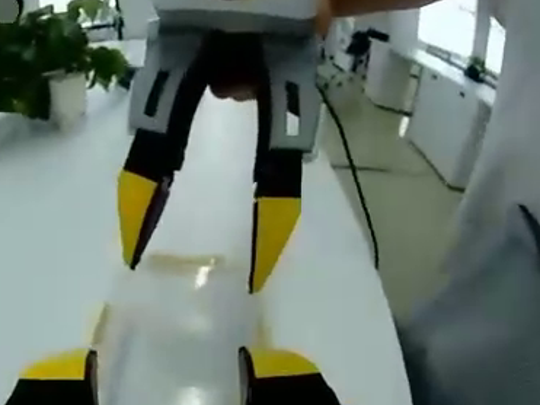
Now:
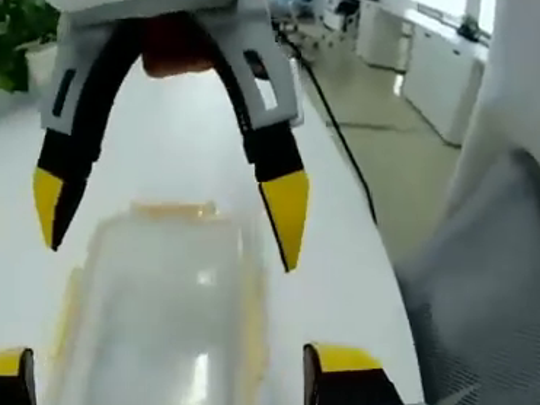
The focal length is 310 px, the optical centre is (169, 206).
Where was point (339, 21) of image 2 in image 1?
[349, 61]
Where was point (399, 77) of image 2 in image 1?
[405, 119]
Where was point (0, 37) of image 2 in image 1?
[27, 61]
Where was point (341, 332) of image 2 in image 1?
[339, 369]
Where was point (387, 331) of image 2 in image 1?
[382, 369]
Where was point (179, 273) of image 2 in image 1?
[192, 309]
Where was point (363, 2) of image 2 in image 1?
[373, 42]
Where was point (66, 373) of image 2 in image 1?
hidden
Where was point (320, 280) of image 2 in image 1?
[323, 321]
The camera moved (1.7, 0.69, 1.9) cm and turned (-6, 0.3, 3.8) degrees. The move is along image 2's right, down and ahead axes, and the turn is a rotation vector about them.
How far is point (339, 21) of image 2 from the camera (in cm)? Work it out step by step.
In image 1: (349, 61)
Lens distortion: too large to triangulate
Depth ~ 313.8 cm
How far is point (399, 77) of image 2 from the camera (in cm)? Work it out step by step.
In image 1: (405, 119)
Lens distortion: too large to triangulate
Depth ~ 255.2 cm
